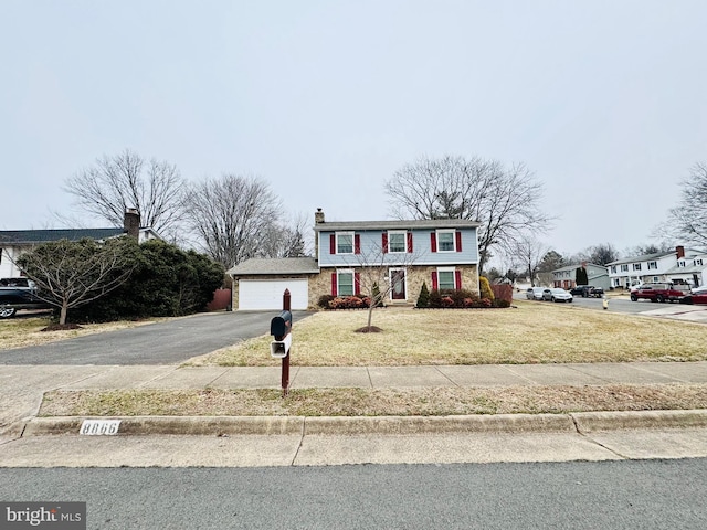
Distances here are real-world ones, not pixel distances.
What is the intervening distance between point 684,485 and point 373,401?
2.96 m

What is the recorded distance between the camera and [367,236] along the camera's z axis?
22141 millimetres

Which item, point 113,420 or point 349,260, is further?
point 349,260

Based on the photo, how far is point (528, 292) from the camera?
38562 mm

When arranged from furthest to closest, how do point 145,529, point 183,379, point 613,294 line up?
point 613,294, point 183,379, point 145,529

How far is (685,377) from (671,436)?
2737 millimetres

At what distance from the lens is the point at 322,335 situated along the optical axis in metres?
9.83

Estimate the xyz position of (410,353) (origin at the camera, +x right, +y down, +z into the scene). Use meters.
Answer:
(1.28, 2.00, 7.21)

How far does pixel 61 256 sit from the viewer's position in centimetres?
1255

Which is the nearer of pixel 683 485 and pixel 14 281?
pixel 683 485

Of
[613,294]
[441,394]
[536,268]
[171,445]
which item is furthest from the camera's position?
[536,268]

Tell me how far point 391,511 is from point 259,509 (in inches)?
39.0

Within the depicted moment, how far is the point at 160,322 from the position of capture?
1429 centimetres

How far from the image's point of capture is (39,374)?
5727 mm

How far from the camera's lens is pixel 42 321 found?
13.7 m

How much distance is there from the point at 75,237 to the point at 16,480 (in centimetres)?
2668

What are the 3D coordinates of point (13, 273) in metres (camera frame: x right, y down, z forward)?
(-22.93, 0.56, 21.59)

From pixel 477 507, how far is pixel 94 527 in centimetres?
273

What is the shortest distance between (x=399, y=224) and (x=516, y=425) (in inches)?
757

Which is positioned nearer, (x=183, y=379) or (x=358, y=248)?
(x=183, y=379)

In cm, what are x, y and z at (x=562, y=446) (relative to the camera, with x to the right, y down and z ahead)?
(222, 193, 339)

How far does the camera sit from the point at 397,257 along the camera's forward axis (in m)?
21.6

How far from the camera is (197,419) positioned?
377cm
